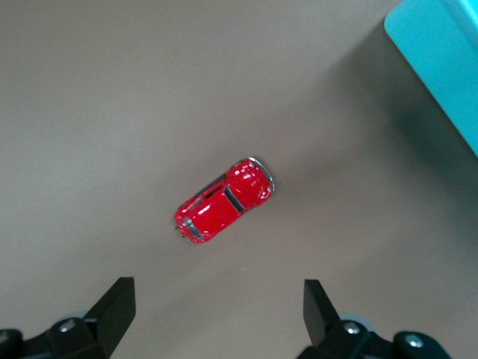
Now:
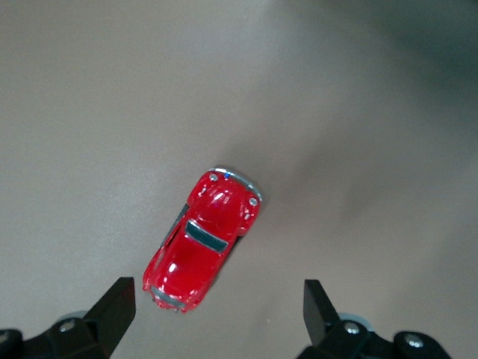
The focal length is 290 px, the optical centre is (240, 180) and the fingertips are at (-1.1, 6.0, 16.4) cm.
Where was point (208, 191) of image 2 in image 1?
[243, 172]
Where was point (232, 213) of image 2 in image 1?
[254, 192]
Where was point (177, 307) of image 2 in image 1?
[194, 237]
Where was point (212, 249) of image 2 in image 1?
[235, 209]
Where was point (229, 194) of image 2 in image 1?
[256, 180]
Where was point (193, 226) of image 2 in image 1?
[228, 190]
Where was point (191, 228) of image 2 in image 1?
[227, 191]
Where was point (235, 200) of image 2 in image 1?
[259, 184]
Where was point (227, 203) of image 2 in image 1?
[253, 184]
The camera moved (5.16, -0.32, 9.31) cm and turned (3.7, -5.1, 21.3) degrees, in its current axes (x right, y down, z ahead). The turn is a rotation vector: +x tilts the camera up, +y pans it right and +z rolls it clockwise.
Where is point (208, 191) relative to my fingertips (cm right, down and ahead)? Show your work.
Same point in image 1: (243, 172)
Lens distortion: small
With the camera's turn undone = (243, 172) rotated by (-3.7, 5.1, -21.3) degrees = (269, 185)
Parallax in x = 269 - 208 = 61 px
Pixels from centre = 269 - 240 = 29 px
Depth = (focal length × move right - pixels from centre × move ahead) / parallax = (290 × 5.16 - 29 × 9.31) / 61 = (1496.4 - 269.99) / 61 = 1226.41 / 61 = 20.1 cm
Right of the camera = (x - centre x) × depth / focal length = (208 - 240) × 20.1 / 290 = -2.2 cm
Down from the camera = (y - centre y) × depth / focal length = (191 - 180) × 20.1 / 290 = 0.8 cm
From the fingertips = (right, down, depth) - fingertips = (-2.2, 0.8, 20.1) - (-1.1, 6.0, 16.4) = (-1.1, -5.2, 3.7) cm
Between the fingers? no
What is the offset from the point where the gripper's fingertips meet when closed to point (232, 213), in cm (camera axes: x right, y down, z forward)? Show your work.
Same point in image 1: (254, 192)
Lens distortion: small
With the camera's turn undone = (254, 192) rotated by (-3.7, 5.1, -21.3) degrees = (287, 200)
Parallax in x = 287 - 232 = 55 px
Pixels from centre = 287 - 240 = 47 px
Depth = (focal length × move right - pixels from centre × move ahead) / parallax = (290 × 5.16 - 47 × 9.31) / 55 = (1496.4 - 437.57) / 55 = 1058.83 / 55 = 19.3 cm
Right of the camera = (x - centre x) × depth / focal length = (232 - 240) × 19.3 / 290 = -0.5 cm
Down from the camera = (y - centre y) × depth / focal length = (213 - 180) × 19.3 / 290 = 2.2 cm
From the fingertips = (right, down, depth) - fingertips = (-0.5, 2.2, 19.3) - (-1.1, 6.0, 16.4) = (0.6, -3.8, 2.9) cm
Between the fingers? no
